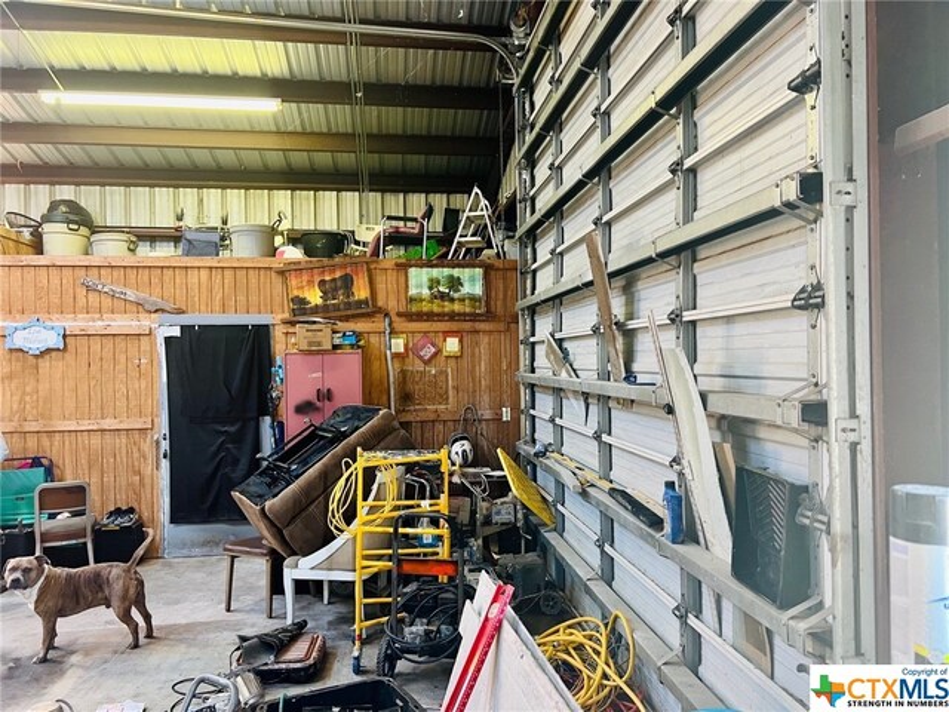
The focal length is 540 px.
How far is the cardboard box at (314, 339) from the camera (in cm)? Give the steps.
Edges: (295, 337), (332, 337)
Physical span ≈ 37.6 cm
Apparent span = 332 - 295 = 37 px
Depth = focal length · physical span / apparent span = 540 · 37.6 / 37 = 548.8 cm
